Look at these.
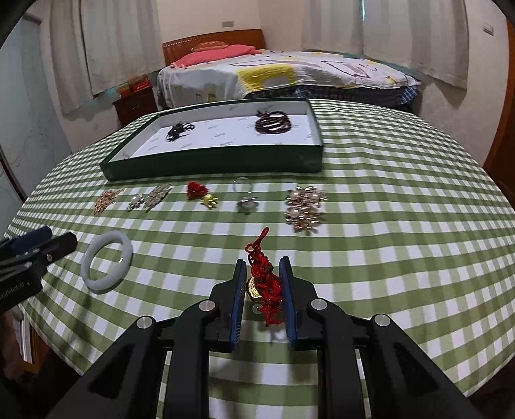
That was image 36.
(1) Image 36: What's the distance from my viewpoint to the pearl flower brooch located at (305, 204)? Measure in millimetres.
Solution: About 187mm
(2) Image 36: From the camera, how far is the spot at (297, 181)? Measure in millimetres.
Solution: About 224mm
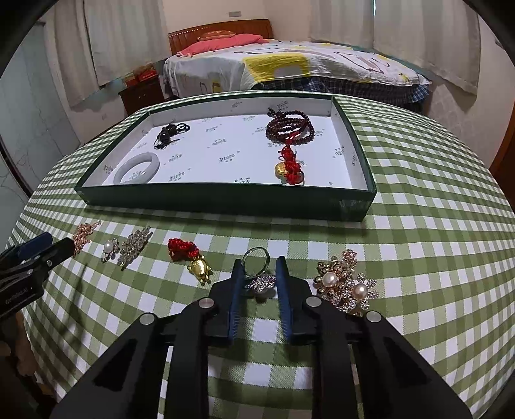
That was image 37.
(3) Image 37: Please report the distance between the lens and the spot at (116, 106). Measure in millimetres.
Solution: About 1640mm
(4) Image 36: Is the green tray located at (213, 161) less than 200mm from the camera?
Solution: No
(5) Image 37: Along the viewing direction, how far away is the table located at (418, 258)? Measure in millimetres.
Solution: About 117mm
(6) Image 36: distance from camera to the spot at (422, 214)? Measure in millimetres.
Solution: About 167mm
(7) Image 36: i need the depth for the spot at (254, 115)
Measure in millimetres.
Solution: About 385mm
